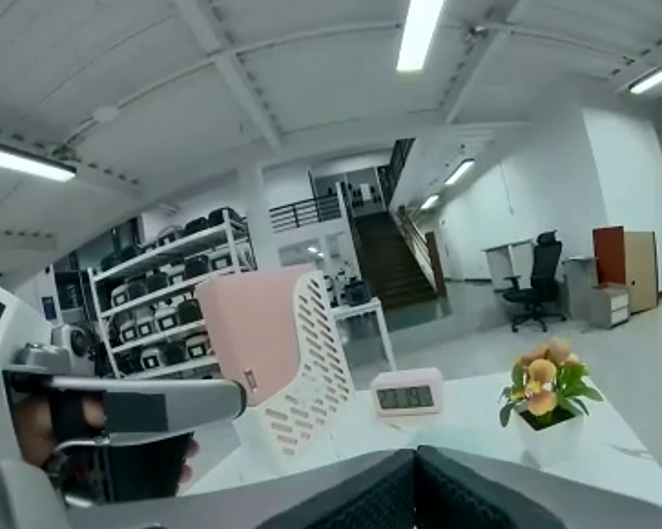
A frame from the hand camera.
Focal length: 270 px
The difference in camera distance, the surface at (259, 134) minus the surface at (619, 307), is 1.6 metres.
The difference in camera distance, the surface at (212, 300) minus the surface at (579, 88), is -1.6 metres.
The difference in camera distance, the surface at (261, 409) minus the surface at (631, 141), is -1.5 metres.
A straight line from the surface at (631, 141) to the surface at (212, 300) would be 4.0 metres long.
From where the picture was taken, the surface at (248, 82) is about 2.2 metres away.
